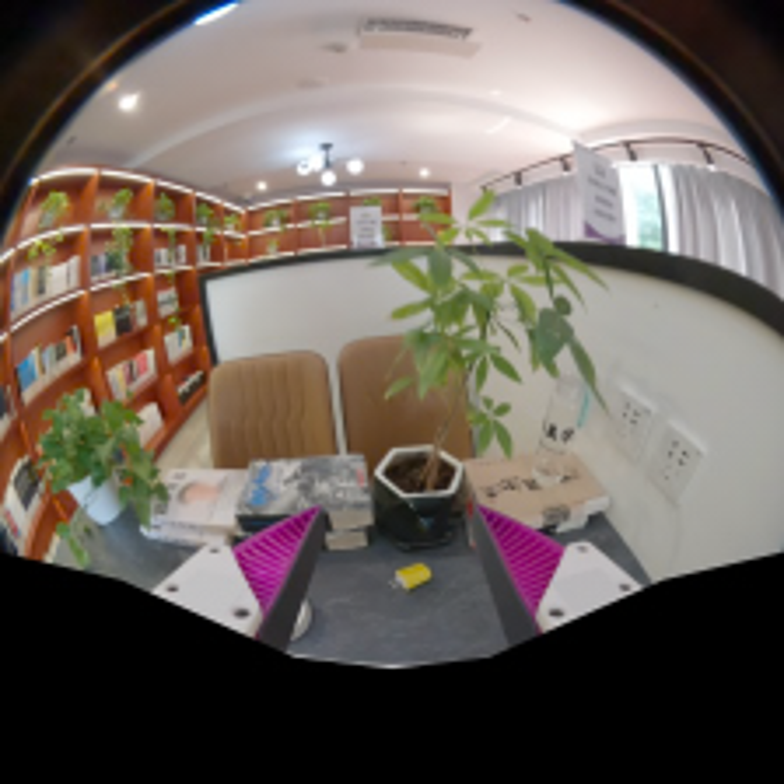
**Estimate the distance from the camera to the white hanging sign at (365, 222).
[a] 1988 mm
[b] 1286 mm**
[b] 1286 mm

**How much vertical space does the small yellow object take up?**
21 mm

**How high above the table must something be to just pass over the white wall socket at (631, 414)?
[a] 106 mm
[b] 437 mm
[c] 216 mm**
[c] 216 mm

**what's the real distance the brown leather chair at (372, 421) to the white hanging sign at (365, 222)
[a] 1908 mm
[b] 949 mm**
[b] 949 mm

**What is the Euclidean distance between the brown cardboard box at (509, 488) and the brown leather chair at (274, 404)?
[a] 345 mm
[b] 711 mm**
[b] 711 mm

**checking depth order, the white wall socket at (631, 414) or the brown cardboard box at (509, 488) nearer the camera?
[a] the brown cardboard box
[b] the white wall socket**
[b] the white wall socket

